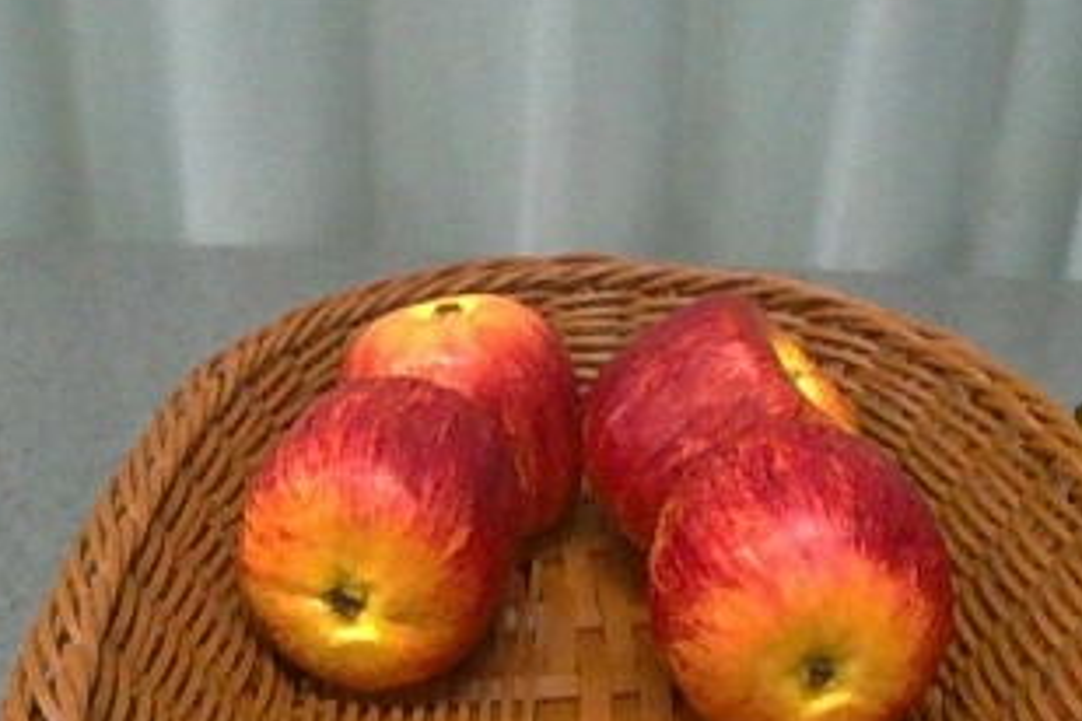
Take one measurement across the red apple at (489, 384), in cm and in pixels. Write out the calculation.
Real size ≈ 6.2 cm
Edges: (399, 308), (578, 460)
Size in the image = √((578 − 399)² + (460 − 308)²) = 235 px
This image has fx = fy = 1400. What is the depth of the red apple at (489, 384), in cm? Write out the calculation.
Depth = focal length × real size ÷ size in the image = 1400 × 6.2 ÷ 235 = 36.9 cm
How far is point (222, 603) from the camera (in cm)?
32.3
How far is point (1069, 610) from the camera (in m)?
0.308
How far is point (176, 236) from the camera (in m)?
0.673
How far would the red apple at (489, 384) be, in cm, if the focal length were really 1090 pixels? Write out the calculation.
Depth = focal length × real size ÷ size in the image = 1090 × 6.2 ÷ 235 = 28.8 cm
